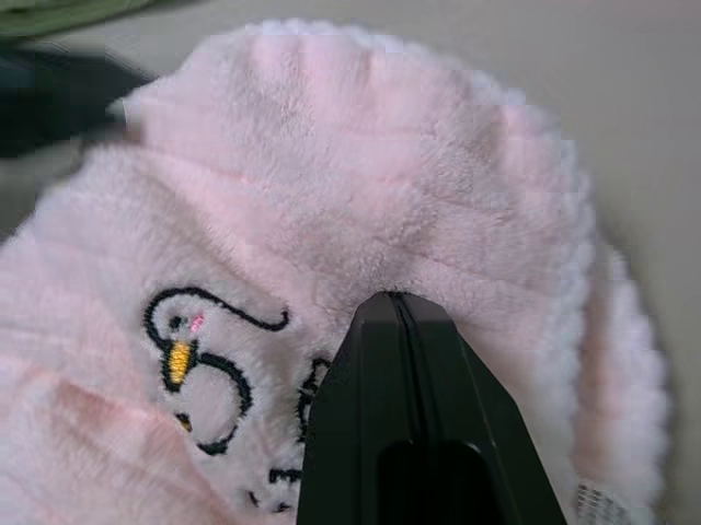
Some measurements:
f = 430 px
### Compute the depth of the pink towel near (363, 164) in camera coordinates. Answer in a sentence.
The distance from the camera to the pink towel near (363, 164) is 10.5 centimetres.

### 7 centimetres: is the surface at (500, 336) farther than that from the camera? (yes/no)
yes

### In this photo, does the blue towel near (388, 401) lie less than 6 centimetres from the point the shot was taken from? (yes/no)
No blue towel in view, so I can't say.

